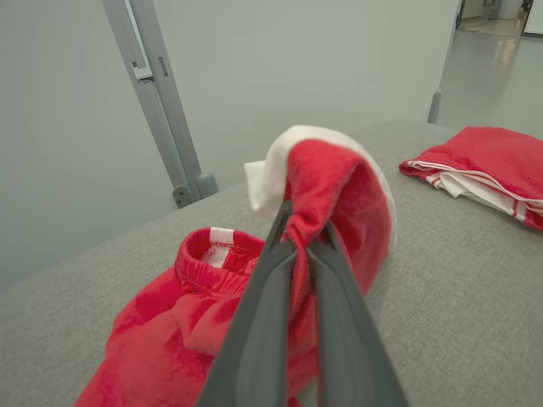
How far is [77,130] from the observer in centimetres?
49.4

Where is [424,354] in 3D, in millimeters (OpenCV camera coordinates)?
(108, 108, 188)

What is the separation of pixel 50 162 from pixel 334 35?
27.05 inches

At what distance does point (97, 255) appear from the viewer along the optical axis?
1.053 ft

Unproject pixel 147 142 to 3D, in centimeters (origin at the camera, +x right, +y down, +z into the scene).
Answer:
(-25.2, -12.5, 57.0)

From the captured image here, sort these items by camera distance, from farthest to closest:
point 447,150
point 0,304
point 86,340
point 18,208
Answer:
point 18,208
point 447,150
point 0,304
point 86,340

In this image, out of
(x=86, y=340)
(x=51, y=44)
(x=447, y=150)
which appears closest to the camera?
(x=86, y=340)

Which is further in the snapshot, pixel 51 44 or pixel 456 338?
pixel 51 44

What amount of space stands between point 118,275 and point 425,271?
294mm

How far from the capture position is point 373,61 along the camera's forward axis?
2.616ft

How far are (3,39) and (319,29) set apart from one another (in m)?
0.606

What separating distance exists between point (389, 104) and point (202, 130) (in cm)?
67.6

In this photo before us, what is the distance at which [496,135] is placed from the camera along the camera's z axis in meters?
0.378

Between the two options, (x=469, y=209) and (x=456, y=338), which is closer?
(x=456, y=338)

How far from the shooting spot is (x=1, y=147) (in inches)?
17.62

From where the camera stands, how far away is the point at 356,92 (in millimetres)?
825

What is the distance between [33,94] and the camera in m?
0.437

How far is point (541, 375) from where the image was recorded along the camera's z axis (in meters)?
0.170

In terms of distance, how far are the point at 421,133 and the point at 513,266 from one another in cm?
31.1

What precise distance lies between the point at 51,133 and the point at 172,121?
208 mm

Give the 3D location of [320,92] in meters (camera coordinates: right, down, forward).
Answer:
(0.140, -0.311, 0.755)

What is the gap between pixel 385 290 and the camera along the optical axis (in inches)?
9.05

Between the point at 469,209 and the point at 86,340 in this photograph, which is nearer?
the point at 86,340
